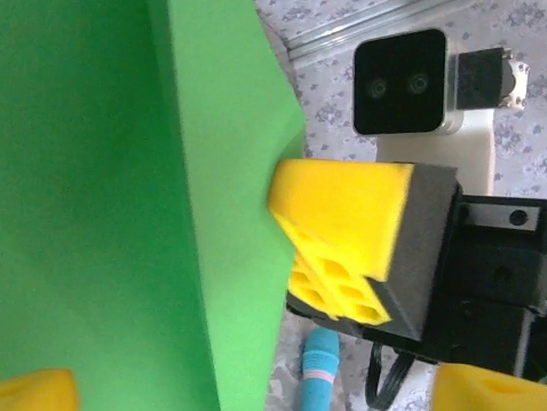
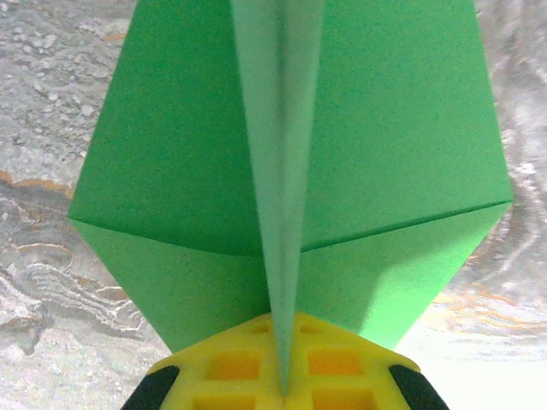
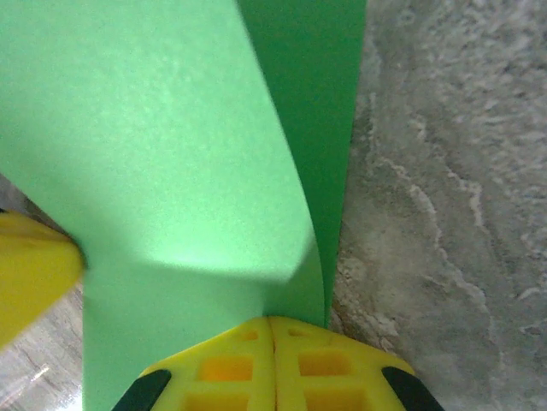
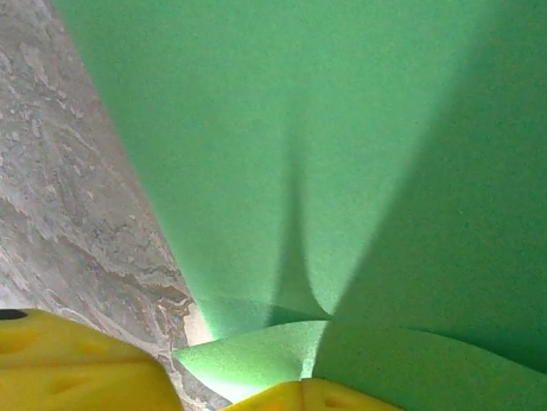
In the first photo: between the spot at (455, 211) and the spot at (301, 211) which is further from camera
the spot at (455, 211)
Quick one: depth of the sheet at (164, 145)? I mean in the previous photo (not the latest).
roughly 8.3 cm
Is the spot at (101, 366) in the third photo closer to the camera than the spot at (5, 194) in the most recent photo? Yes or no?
yes
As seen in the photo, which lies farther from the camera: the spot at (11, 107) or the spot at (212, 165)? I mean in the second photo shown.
the spot at (11, 107)
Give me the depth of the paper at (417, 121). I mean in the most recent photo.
roughly 5.4 cm
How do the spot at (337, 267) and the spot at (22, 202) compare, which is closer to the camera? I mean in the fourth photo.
the spot at (337, 267)
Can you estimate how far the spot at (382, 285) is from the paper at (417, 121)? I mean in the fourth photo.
roughly 2.6 cm
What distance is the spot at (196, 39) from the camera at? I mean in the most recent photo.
roughly 7.3 cm
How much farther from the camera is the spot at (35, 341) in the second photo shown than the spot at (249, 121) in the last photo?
4.7 cm
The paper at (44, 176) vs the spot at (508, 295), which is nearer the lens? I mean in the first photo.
the paper at (44, 176)
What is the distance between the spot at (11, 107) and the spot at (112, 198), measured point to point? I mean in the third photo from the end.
roughly 5.3 cm
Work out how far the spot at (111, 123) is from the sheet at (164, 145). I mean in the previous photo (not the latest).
roughly 1.6 cm
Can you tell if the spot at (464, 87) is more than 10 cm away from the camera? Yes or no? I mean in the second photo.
no
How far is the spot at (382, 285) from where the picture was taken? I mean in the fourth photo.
roughly 6.7 cm
